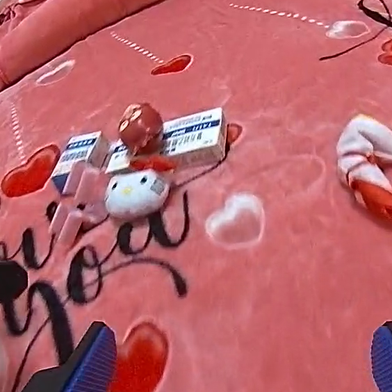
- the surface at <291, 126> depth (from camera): 37 centimeters
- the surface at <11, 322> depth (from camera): 31 centimeters
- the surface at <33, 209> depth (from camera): 42 centimeters
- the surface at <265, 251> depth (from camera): 28 centimeters
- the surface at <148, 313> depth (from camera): 28 centimeters
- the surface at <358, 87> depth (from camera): 38 centimeters
